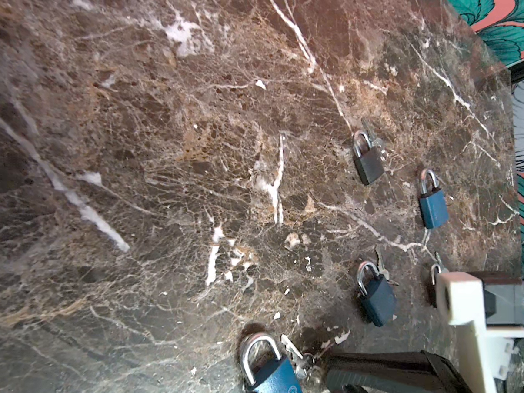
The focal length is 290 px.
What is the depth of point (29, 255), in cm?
14.7
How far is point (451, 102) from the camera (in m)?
0.455
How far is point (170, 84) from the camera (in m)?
0.195
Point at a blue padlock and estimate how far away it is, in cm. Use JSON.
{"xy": [275, 382], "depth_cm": 21.4}
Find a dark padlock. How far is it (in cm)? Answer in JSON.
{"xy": [379, 300], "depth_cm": 29.3}
